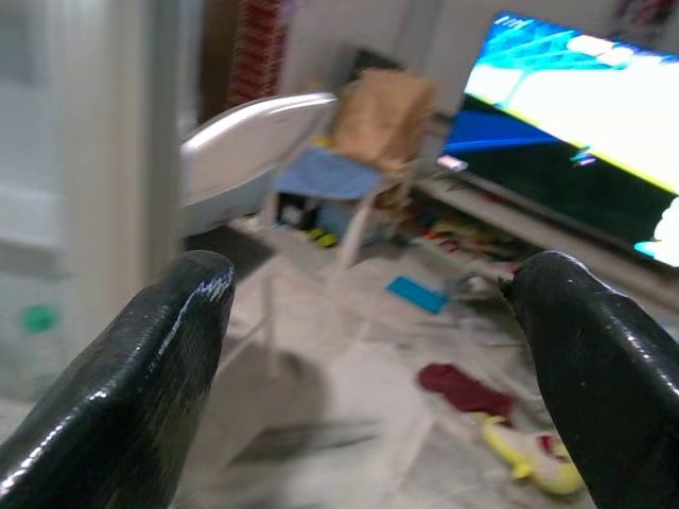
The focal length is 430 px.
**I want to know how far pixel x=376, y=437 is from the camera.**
40.5 inches, roughly.

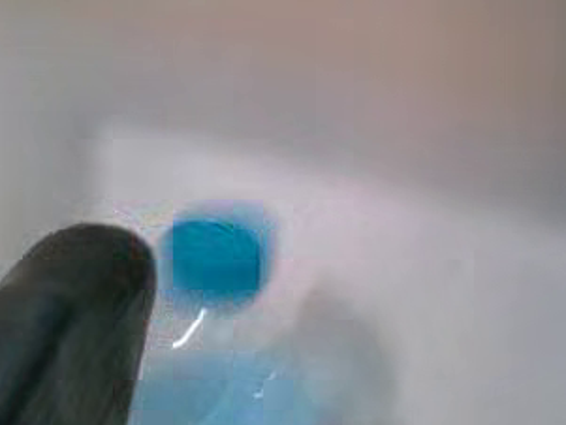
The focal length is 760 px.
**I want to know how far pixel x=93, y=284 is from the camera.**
3.2 inches, roughly.

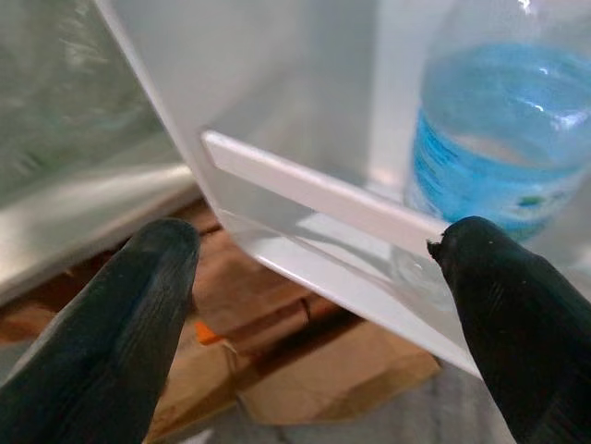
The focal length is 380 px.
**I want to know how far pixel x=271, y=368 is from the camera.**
17.3 inches, roughly.

